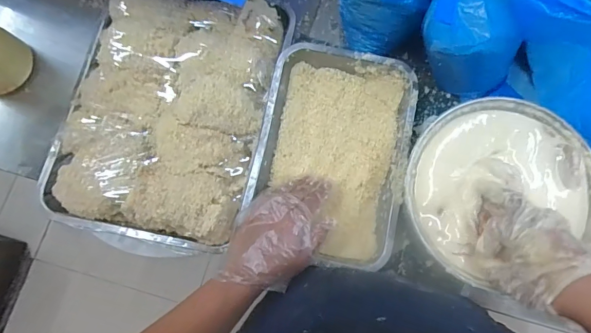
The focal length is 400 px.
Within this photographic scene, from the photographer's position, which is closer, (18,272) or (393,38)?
(393,38)

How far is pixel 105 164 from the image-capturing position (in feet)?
1.795

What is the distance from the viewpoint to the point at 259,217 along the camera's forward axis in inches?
19.85

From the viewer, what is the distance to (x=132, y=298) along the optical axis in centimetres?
155.1

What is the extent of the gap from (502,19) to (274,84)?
0.314m

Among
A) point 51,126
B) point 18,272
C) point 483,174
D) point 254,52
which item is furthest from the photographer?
point 18,272

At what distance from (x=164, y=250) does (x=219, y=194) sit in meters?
0.405

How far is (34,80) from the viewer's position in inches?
25.44

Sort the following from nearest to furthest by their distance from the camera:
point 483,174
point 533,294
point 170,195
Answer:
point 533,294
point 483,174
point 170,195

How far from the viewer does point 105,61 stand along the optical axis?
58.8cm

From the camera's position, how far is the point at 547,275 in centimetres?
35.1

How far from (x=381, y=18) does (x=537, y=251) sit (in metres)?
0.357

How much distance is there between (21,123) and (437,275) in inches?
26.20

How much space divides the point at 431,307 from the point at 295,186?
10.07 inches

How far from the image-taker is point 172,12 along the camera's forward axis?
584mm

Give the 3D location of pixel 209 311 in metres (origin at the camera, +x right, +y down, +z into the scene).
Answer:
(-0.092, 0.159, 0.450)

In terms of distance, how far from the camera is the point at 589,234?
43.6cm

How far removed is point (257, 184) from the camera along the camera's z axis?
0.558 m

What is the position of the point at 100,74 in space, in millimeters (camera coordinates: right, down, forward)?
(-266, -127, 574)

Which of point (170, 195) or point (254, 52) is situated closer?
point (170, 195)

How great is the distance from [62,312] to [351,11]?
1.347m

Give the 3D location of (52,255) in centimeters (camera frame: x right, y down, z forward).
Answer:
(-81.5, 30.0, 143.5)

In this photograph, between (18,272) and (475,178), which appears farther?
(18,272)
